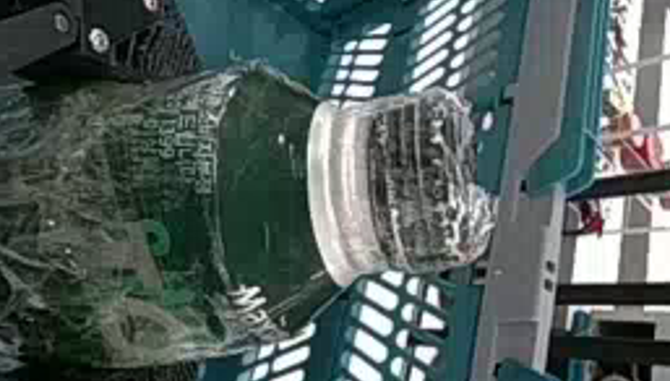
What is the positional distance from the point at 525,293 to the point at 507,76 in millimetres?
120

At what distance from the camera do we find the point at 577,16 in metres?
0.267

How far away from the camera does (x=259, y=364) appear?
14.17 inches

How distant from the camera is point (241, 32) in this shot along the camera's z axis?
430mm

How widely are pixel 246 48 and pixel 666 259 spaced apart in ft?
9.670

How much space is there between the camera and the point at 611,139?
64.40 inches

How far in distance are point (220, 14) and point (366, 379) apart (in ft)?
0.911

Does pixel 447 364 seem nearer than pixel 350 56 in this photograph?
Yes

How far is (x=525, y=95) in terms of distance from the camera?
0.269 metres

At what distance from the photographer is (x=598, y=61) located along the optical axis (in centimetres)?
25.5

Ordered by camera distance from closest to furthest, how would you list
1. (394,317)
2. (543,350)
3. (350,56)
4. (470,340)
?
(543,350) < (470,340) < (394,317) < (350,56)

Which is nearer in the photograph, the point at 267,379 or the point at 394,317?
the point at 394,317

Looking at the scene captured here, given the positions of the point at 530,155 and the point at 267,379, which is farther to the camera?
the point at 267,379

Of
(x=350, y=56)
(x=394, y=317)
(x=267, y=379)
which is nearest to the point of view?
(x=394, y=317)

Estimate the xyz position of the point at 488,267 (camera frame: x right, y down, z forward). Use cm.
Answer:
(6.9, 3.4, 24.5)

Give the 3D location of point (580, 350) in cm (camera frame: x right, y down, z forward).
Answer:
(54.7, 35.9, 118.7)

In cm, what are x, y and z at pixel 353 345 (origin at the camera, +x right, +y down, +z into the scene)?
(1.0, 8.2, 29.8)

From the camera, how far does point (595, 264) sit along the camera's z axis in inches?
89.41

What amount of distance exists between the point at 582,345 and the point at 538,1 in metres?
1.099

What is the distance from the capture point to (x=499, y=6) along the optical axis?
314 mm

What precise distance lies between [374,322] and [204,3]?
25.7 cm

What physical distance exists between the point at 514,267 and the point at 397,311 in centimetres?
7.2

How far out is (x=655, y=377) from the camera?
1718 mm
